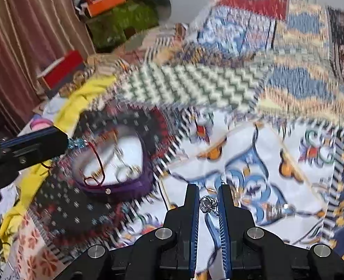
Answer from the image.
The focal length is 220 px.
Where along the depth axis is the point at (133, 142), counting from the camera?
A: 27.1 centimetres
B: 41.8 centimetres
A: 27.1 centimetres

farther from camera: the small silver trinket at (207, 204) or the point at (200, 90)?
A: the point at (200, 90)
B: the small silver trinket at (207, 204)
A: the point at (200, 90)

I'm trying to figure out if the point at (219, 266) or the point at (329, 10) is closer to the camera. Which?
A: the point at (219, 266)
B: the point at (329, 10)
A: the point at (219, 266)

From this vantage point, how far off is the point at (91, 45)?
A: 287.0 centimetres
B: 166.7 centimetres
C: 850.5 centimetres
D: 494.0 centimetres
B: 166.7 centimetres

